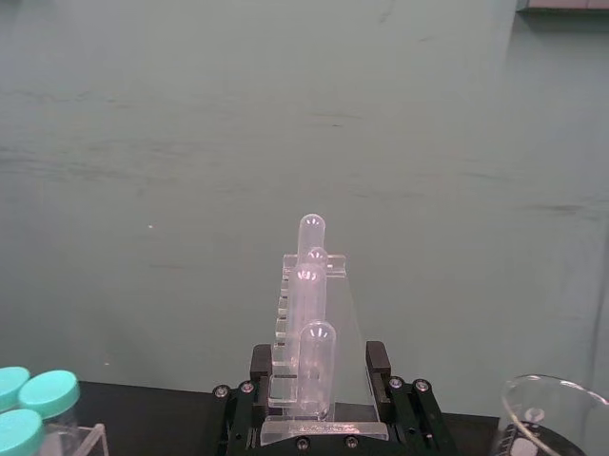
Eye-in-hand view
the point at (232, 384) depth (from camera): 35.0 in
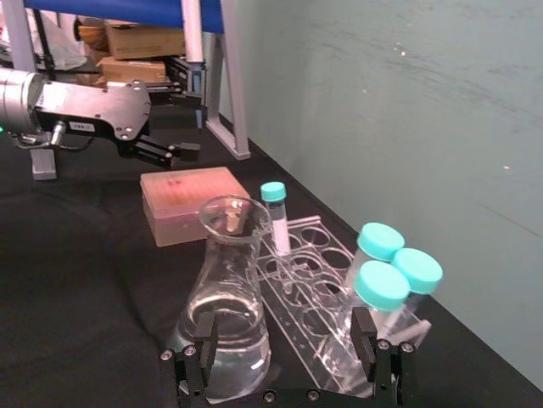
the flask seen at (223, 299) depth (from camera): 9.2 in
